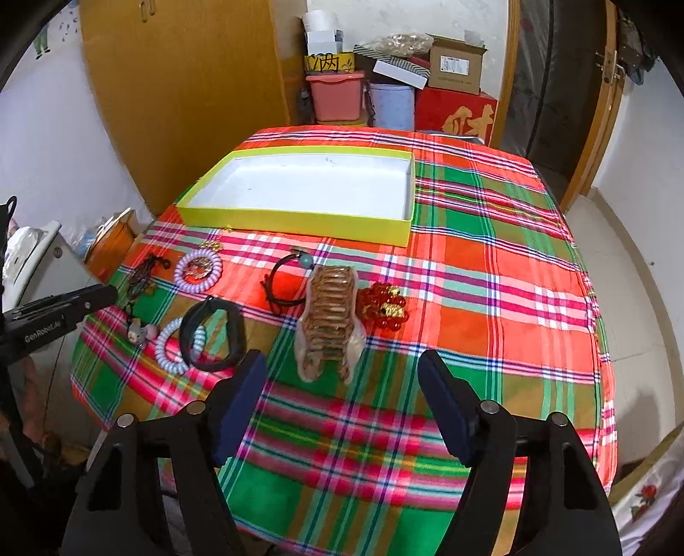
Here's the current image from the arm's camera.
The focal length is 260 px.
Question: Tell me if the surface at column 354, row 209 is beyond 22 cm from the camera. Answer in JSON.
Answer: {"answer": true}

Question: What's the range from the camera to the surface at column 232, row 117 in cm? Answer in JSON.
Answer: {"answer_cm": 68.4}

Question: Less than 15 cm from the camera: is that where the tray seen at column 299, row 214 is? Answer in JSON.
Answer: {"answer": false}

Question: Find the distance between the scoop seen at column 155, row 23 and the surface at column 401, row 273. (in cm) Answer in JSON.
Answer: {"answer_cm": null}

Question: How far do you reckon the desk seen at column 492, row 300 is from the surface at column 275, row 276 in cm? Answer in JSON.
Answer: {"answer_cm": 19.9}

